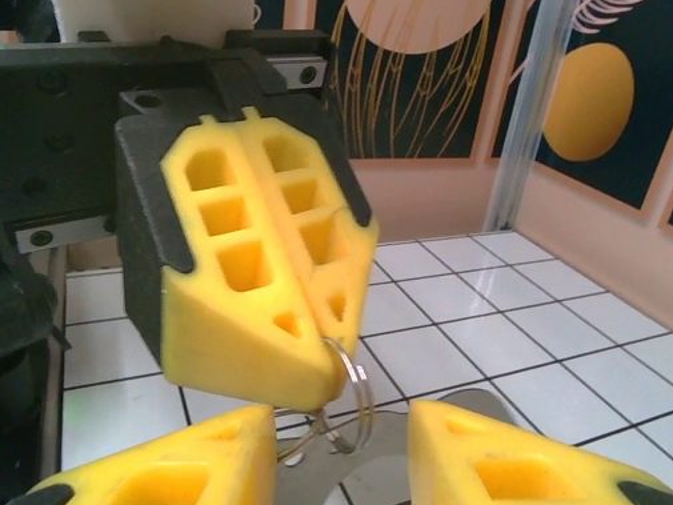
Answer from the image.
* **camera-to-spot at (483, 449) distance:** 7 centimetres.
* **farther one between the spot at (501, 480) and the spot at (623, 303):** The spot at (623, 303).
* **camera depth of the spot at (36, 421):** 42 centimetres.
